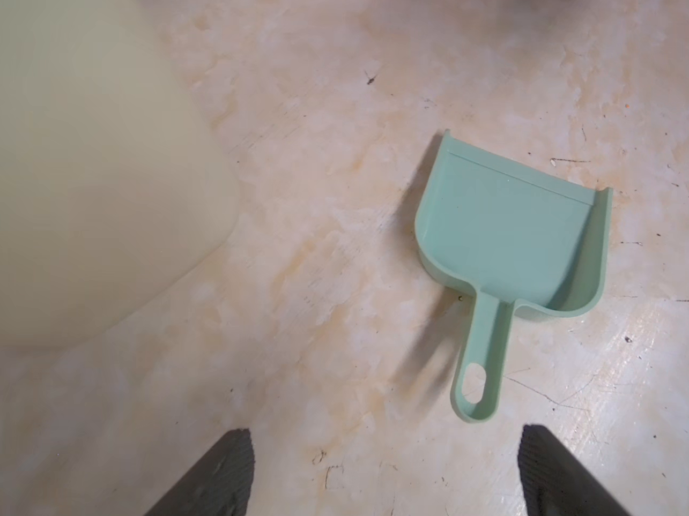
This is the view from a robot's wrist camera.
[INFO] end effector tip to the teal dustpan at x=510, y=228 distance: 9.2 in
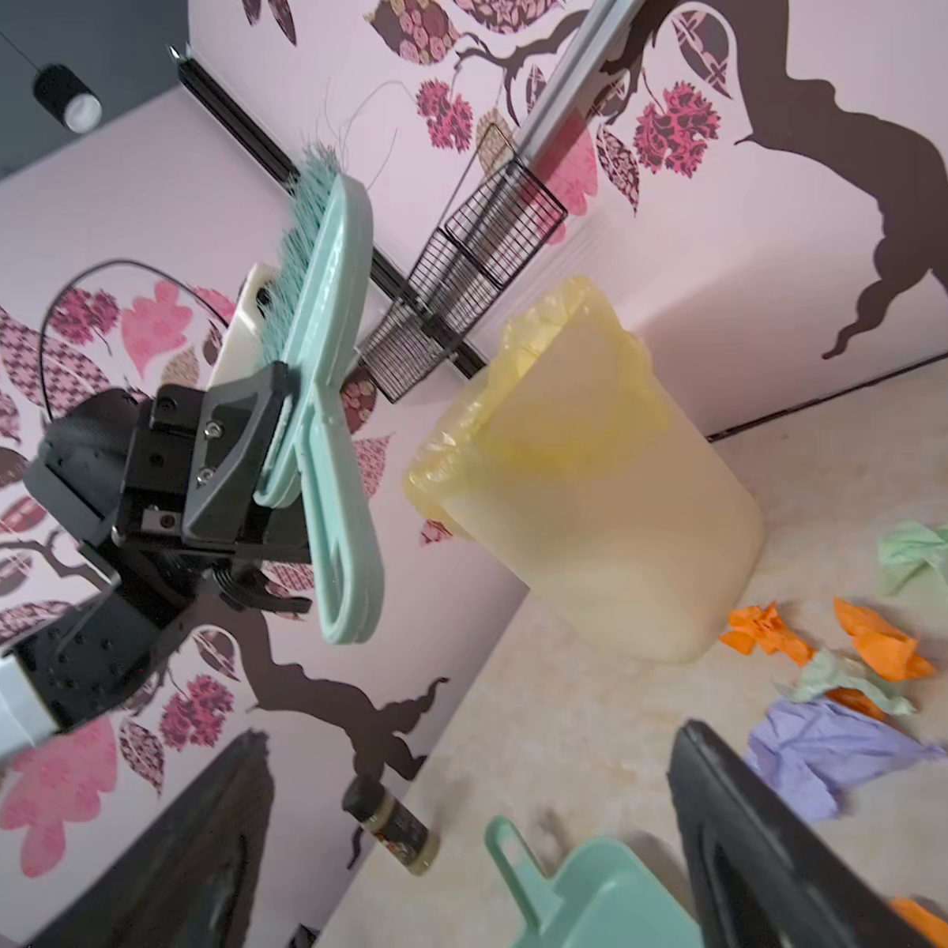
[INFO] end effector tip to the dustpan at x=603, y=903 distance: 14.8 in
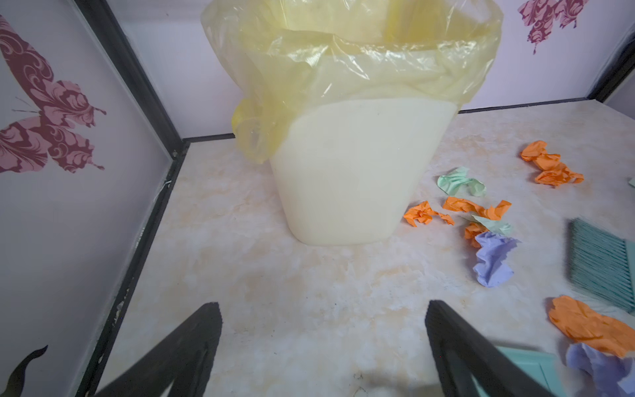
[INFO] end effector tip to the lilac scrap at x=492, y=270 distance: 12.9 in
